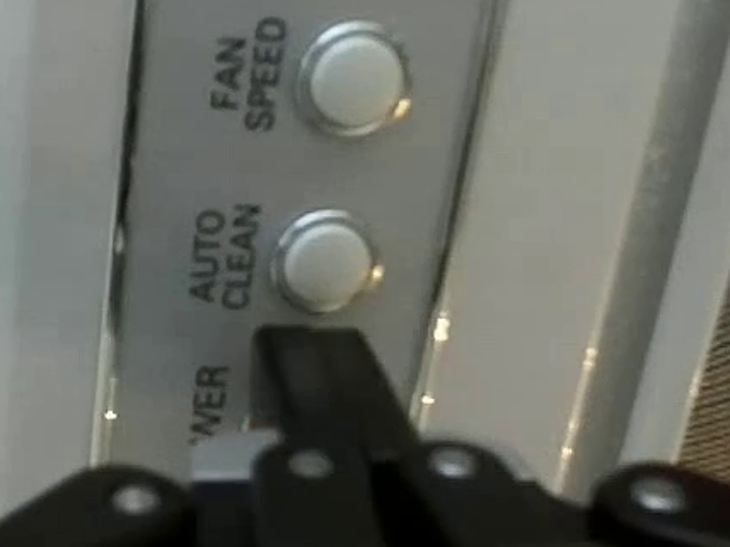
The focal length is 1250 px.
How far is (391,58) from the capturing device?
164 mm

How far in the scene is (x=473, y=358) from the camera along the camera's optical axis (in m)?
0.188

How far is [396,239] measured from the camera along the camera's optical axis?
176 millimetres

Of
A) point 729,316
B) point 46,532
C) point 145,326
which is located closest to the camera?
point 46,532

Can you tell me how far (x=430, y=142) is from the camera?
0.565ft

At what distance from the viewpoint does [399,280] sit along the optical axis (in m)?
0.178

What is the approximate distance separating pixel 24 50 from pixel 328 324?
5.6 centimetres

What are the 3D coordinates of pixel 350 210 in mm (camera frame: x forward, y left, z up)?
(172, 2, 9)

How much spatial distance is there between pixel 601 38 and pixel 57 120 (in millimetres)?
73

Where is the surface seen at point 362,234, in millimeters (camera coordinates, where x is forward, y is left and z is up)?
(172, 1, 5)

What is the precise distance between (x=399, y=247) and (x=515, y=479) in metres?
0.051

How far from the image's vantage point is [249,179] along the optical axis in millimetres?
165

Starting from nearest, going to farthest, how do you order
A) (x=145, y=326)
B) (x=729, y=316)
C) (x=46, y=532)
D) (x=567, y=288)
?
1. (x=46, y=532)
2. (x=145, y=326)
3. (x=567, y=288)
4. (x=729, y=316)

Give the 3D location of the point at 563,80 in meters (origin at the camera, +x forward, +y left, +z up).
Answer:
(0.176, -0.026, 0.026)

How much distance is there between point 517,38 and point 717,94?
0.040 metres

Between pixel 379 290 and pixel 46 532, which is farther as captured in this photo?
pixel 379 290

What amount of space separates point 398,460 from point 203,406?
4.8cm

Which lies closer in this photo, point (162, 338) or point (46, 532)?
point (46, 532)

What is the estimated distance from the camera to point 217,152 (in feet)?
0.534

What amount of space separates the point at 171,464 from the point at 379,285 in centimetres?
3.9

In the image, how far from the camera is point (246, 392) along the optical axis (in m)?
0.176

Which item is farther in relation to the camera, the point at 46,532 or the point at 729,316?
the point at 729,316

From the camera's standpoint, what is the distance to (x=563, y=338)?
19.2 centimetres
